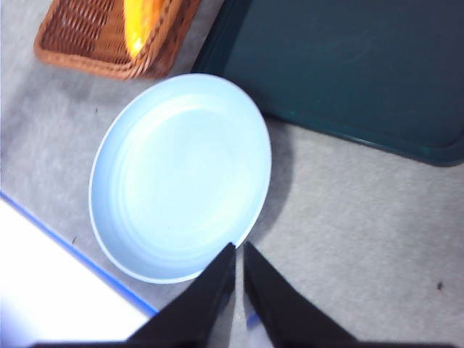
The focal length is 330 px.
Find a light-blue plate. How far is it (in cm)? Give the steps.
Position in the image: (181, 174)
Edge pixels: (96, 237), (261, 116)
Size in pixels = sqrt((261 - 96)**2 + (237 - 116)**2) = 205 px
Real size ~ 19.4 cm
Distance = focal length * real size / size in pixels = 330 * 19.4 / 205 = 31.2 cm
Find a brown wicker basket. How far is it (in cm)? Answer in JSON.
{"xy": [81, 32], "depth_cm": 42.2}
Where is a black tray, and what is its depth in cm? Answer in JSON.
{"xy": [366, 72], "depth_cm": 27.5}
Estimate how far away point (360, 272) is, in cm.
24.0
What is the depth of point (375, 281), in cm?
23.4
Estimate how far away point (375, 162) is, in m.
0.256
